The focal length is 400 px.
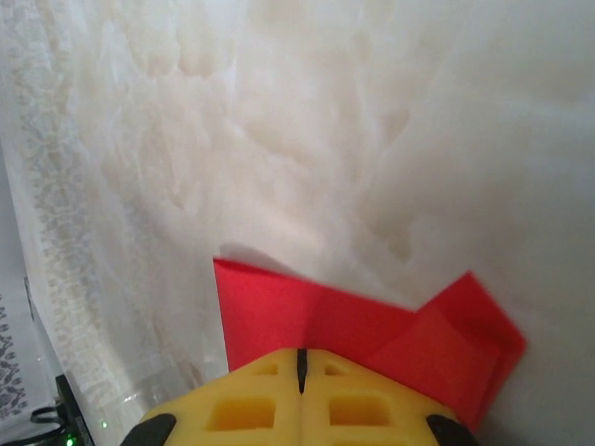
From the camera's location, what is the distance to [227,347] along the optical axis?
12.4cm

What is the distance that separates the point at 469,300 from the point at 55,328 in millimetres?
519

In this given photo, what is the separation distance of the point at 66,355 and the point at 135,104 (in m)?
0.396

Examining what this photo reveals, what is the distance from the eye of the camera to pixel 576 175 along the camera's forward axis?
4.8 centimetres

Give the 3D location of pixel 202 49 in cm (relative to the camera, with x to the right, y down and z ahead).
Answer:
(-2.5, -4.6, 10.5)

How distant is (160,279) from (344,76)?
0.404ft

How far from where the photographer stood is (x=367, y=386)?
2.85 inches

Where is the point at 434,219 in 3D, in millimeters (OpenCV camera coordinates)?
(22, -1, 64)

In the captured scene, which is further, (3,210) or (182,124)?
(3,210)

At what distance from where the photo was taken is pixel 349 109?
7.2 centimetres

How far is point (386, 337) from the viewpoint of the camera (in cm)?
7.6

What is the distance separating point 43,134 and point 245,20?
261 mm

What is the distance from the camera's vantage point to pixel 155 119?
5.32 inches

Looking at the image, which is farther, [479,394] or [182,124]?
[182,124]

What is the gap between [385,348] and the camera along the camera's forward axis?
7.7 cm

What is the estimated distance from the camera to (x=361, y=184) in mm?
73

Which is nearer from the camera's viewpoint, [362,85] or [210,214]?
[362,85]
